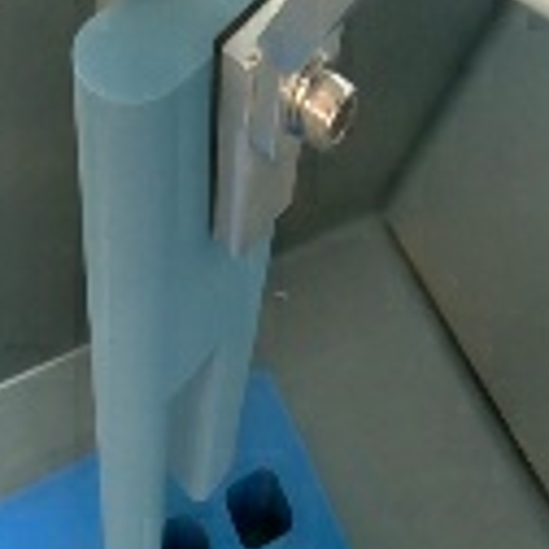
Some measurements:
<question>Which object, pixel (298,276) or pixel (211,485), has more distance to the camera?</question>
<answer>pixel (298,276)</answer>
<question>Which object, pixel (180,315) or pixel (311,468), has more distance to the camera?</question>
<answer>pixel (311,468)</answer>
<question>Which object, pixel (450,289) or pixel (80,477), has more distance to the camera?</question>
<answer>pixel (450,289)</answer>
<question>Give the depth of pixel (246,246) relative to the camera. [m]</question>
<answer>0.15</answer>
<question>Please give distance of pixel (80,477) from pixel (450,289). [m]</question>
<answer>0.21</answer>
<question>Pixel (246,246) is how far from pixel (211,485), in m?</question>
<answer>0.11</answer>
